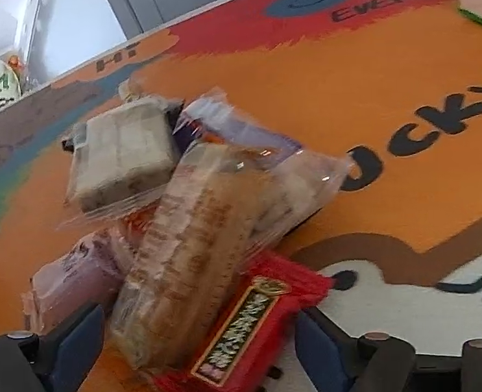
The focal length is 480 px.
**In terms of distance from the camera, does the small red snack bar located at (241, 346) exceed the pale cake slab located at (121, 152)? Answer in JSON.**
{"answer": false}

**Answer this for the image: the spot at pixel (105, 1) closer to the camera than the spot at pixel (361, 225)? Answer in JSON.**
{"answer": false}

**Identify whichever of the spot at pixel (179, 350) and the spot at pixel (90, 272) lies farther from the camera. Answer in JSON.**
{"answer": "spot at pixel (90, 272)"}

